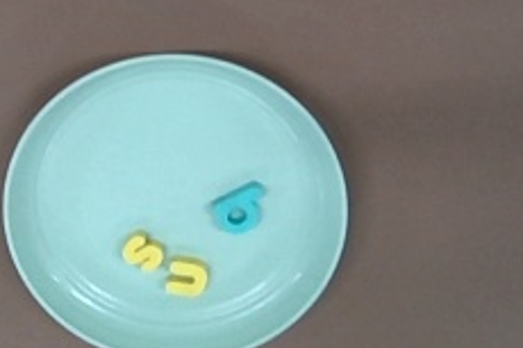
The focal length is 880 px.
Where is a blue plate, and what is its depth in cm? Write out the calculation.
Location: (146, 144)
Opposite edges: (5, 209), (346, 209)
Size in pixels = 346 - 5 = 341 px
Physical size ~ 19.6 cm
Distance = focal length * physical size / size in pixels = 880 * 19.6 / 341 = 50.6 cm
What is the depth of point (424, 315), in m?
0.549
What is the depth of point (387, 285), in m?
0.543
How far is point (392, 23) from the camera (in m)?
0.494
